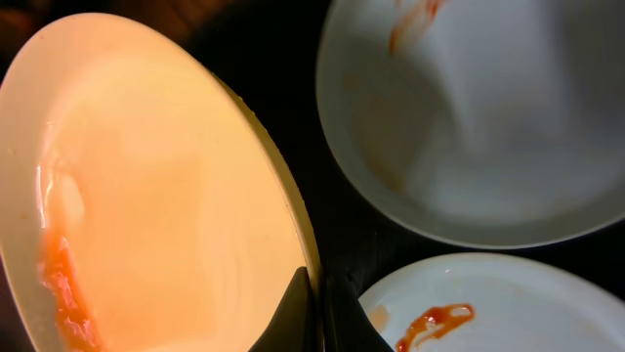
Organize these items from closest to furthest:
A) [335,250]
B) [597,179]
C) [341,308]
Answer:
[341,308], [597,179], [335,250]

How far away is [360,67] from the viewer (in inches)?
7.81

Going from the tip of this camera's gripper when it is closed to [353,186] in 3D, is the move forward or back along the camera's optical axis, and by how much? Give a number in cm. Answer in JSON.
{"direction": "forward", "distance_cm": 11.0}

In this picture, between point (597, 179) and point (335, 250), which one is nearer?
point (597, 179)

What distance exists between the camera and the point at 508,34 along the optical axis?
0.567 feet

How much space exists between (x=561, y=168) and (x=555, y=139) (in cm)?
1.6

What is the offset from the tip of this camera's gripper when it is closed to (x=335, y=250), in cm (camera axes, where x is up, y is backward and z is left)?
(-1.6, -11.8, -1.7)

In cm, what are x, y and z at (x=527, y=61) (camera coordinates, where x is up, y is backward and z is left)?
(6.2, -17.2, -12.0)

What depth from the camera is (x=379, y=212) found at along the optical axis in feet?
0.667

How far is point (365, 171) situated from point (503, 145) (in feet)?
0.262

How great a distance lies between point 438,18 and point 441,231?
12.2 cm

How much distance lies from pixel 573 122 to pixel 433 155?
0.236 feet

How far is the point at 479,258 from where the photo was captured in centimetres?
17.8

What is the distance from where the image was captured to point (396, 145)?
199 mm

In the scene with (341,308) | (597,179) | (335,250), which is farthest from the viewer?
(335,250)

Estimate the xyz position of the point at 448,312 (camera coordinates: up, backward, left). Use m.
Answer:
(-0.083, -0.190, -0.084)

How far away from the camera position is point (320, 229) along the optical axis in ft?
0.706

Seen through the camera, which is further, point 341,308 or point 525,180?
point 525,180

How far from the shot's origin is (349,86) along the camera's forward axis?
202mm

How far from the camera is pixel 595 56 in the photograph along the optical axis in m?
0.161

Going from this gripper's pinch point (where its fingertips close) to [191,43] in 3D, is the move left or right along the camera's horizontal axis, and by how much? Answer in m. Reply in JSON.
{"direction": "left", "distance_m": 0.090}

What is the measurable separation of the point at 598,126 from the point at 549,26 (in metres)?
0.058

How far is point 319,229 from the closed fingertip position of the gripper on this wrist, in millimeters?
121

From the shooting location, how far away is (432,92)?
0.621 feet

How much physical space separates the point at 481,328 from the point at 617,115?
13.4 cm

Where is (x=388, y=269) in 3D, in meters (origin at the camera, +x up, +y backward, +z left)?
(-0.061, -0.204, -0.051)

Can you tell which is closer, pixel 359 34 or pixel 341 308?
pixel 341 308
